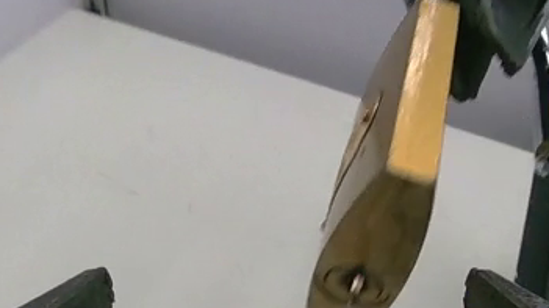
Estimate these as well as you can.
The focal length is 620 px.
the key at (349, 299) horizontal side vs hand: Right.
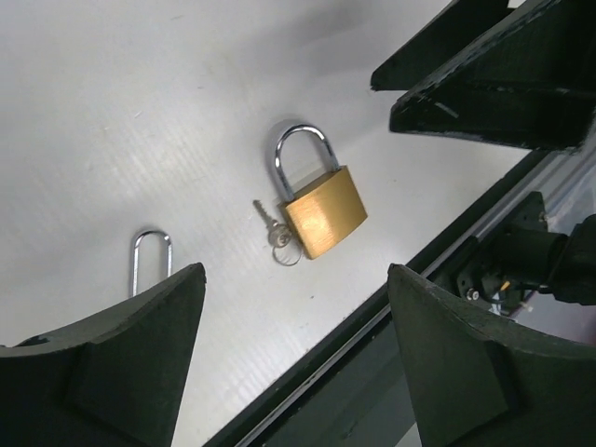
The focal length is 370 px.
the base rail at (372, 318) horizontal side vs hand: Right.
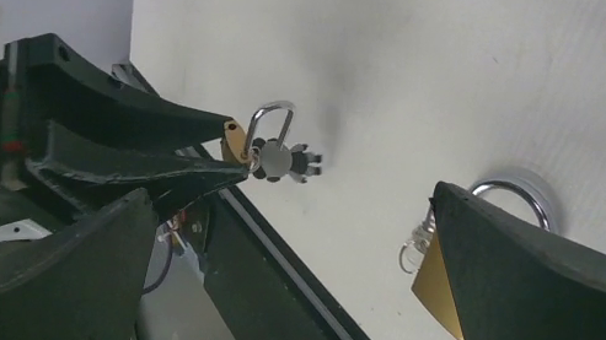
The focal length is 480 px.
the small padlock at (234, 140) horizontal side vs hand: Left.
